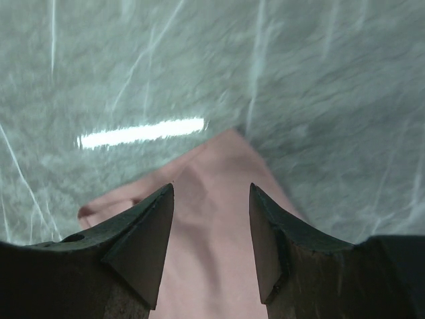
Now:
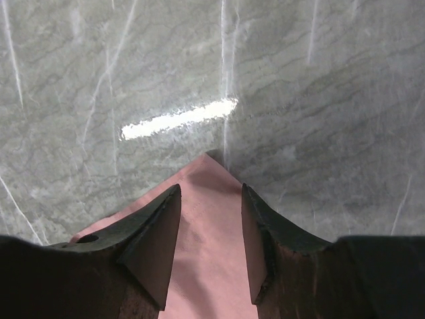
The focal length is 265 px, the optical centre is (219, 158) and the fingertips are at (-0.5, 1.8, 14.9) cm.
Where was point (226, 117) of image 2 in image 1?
[253, 97]
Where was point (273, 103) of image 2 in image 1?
[293, 89]
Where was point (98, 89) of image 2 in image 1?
[137, 63]
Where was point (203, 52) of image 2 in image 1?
[240, 41]
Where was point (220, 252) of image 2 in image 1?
[233, 220]
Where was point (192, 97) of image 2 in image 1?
[225, 78]
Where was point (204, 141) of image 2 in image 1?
[231, 117]
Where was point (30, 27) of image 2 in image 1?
[78, 1]
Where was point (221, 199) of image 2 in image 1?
[239, 171]
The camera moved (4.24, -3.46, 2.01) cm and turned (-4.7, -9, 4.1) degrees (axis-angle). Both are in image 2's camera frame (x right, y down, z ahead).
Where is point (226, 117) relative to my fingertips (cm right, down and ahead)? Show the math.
In image 1: (253, 97)
Lens distortion: small
With the camera's turn undone = (253, 97) rotated by (4.7, 9, -4.1) degrees = (292, 67)
Shift in x = 292 - 226 = 66 px
Pixels from centre = 292 - 219 = 73 px
Depth = (focal length × move right - pixels from centre × move ahead) / shift = (265 × 4.24 - 73 × 2.01) / 66 = (1123.6 - 146.73) / 66 = 976.87 / 66 = 14.8 cm
Right of the camera = (x - centre x) × depth / focal length = (226 - 219) × 14.8 / 265 = 0.4 cm
Down from the camera = (y - centre y) × depth / focal length = (117 - 158) × 14.8 / 265 = -2.3 cm
From the fingertips = (right, down, depth) - fingertips = (0.4, -2.3, 14.8) - (-0.5, 1.8, 14.9) = (0.9, -4.1, -0.1) cm
Between the fingers? no
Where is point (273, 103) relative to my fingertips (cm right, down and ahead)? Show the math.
In image 1: (293, 89)
Lens distortion: small
With the camera's turn undone = (293, 89) rotated by (4.7, 9, -4.1) degrees = (337, 53)
Shift in x = 337 - 273 = 64 px
Pixels from centre = 337 - 219 = 118 px
Depth = (focal length × move right - pixels from centre × move ahead) / shift = (265 × 4.24 - 118 × 2.01) / 64 = (1123.6 - 237.18) / 64 = 886.42 / 64 = 13.9 cm
Right of the camera = (x - centre x) × depth / focal length = (273 - 219) × 13.9 / 265 = 2.8 cm
Down from the camera = (y - centre y) × depth / focal length = (103 - 158) × 13.9 / 265 = -2.9 cm
From the fingertips = (right, down, depth) - fingertips = (2.8, -2.9, 13.9) - (-0.5, 1.8, 14.9) = (3.3, -4.7, -1.0) cm
Between the fingers? no
